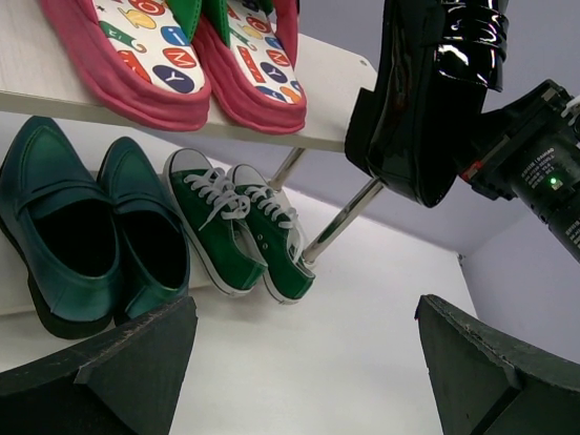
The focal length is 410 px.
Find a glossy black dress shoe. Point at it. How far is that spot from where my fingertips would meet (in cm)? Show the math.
Where the fingertips would meet: pixel (306, 302), depth ≈ 14.9 cm
Glossy black dress shoe: pixel (443, 46), depth ≈ 32.4 cm
Forward = object depth - fingertip depth = 32.4 - 14.9 = 17.5 cm
Right of the fingertips ≈ 10.2 cm
Down from the fingertips ≈ -18.4 cm
Distance = √(forward² + right² + down²) = √(17.5² + 10.2² + (-18.4)²) = 27.4 cm
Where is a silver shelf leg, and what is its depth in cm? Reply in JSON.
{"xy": [372, 189], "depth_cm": 59.3}
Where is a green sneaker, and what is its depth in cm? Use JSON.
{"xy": [278, 235], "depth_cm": 62.0}
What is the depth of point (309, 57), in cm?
50.1
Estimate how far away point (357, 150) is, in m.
0.394
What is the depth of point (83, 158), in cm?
57.7
